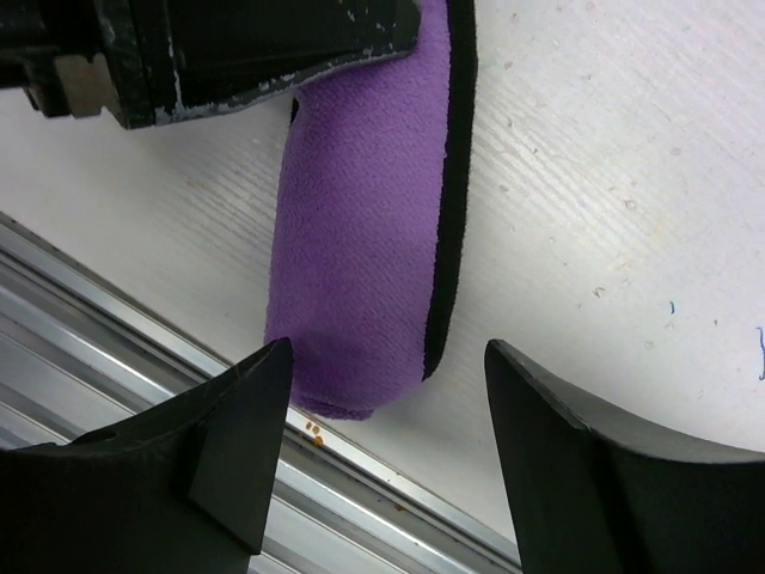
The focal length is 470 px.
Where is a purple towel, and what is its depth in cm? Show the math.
Pixel: (373, 188)
Edge pixels: (352, 418), (384, 64)
Apparent size = √((384 − 352)² + (418 − 64)²) = 355 px
Physical size ≈ 11.3 cm
Distance from the camera = focal length × physical size ÷ apparent size = 470 × 11.3 ÷ 355 = 15.0 cm
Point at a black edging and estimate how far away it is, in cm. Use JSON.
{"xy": [463, 74], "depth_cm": 14.2}
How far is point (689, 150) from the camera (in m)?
0.176
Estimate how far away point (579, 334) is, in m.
0.194
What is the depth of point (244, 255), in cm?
19.0
